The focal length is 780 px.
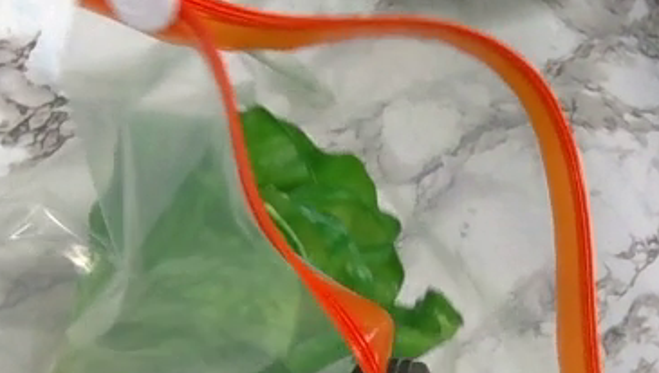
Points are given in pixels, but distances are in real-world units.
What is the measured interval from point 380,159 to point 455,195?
58 mm

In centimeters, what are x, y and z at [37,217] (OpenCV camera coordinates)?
(-12.9, 1.5, 36.8)

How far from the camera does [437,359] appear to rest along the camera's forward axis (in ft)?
1.455

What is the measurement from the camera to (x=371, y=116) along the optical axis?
1.588 feet

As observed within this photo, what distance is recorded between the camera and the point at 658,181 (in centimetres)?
60.8

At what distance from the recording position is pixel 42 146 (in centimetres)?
38.2

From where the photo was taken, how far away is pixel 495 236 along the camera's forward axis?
0.500 meters

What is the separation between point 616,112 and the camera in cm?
61.1

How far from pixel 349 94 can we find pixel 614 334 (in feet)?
0.813

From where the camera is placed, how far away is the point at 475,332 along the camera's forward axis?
18.30 inches

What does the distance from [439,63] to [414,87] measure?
1.26 inches

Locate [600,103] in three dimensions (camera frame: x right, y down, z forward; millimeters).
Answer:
(213, -65, 603)

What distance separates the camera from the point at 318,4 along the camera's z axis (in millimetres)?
496

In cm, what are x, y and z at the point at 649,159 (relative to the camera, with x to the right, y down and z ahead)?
(25.8, -2.3, 61.2)

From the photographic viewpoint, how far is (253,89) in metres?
0.449

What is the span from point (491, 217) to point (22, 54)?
28.4 cm
